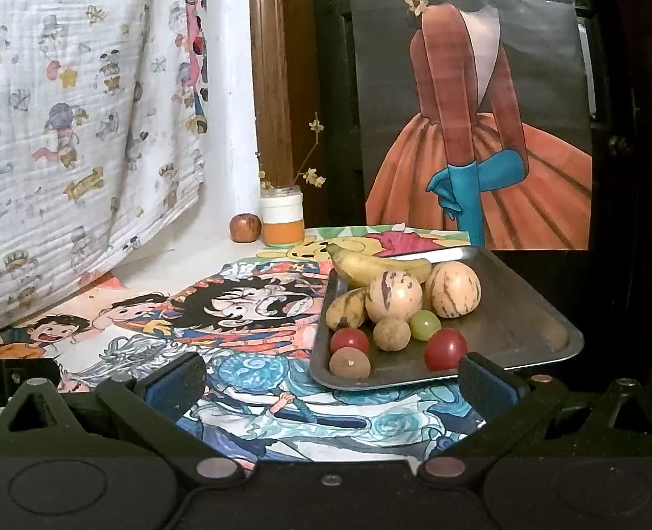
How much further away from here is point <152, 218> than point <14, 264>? Point <152, 218> is 233 millimetres farther back.
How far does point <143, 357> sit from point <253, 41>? 716 millimetres or so.
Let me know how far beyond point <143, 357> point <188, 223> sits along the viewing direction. By about 390 millimetres.
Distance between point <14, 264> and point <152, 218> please About 257 millimetres apart.
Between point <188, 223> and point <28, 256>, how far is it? Roughly 360 millimetres.
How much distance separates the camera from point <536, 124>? Estimated at 809 millimetres.
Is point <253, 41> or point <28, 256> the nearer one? I'd say point <28, 256>.
